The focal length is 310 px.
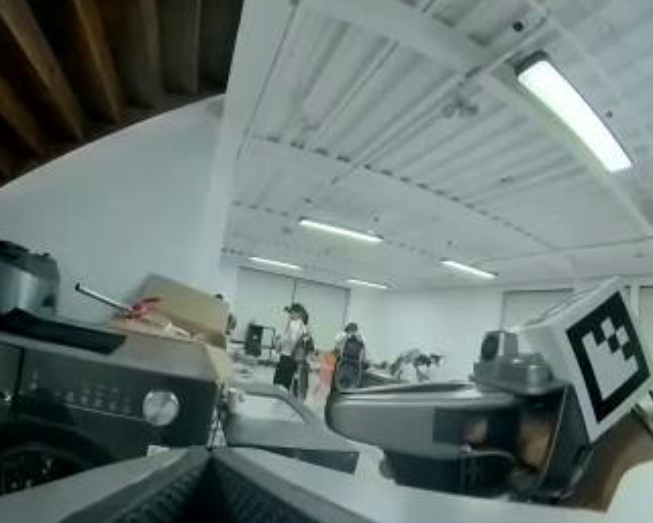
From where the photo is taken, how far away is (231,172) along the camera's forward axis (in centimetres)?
257.5

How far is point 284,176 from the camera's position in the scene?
3480mm

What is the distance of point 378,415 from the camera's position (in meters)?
0.160

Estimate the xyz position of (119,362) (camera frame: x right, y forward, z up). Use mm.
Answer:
(-363, 449, -186)

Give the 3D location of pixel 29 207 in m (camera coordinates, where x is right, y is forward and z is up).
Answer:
(-1.788, 1.317, 0.406)

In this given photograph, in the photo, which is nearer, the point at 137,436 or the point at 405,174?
the point at 137,436

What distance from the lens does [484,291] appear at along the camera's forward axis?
5.853 metres

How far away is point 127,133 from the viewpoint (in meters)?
1.674

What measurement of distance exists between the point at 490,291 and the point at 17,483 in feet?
21.469

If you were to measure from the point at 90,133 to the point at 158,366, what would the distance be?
1889mm

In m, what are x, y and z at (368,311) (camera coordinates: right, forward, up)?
(0.827, 6.216, -0.954)

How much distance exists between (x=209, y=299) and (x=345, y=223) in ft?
10.068

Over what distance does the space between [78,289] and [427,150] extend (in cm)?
290.6

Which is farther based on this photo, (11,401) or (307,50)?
(307,50)

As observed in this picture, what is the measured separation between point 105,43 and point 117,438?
5.725ft

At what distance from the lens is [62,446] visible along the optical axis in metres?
0.359

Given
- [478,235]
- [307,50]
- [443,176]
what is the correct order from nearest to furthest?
[307,50], [443,176], [478,235]

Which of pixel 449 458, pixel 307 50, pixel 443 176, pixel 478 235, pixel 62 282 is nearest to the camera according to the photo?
pixel 449 458

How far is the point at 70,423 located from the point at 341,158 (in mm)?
3114

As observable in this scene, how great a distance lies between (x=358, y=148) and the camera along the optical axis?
293.5 cm

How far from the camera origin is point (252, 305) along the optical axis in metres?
5.035

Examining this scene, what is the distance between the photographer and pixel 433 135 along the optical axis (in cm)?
263.6
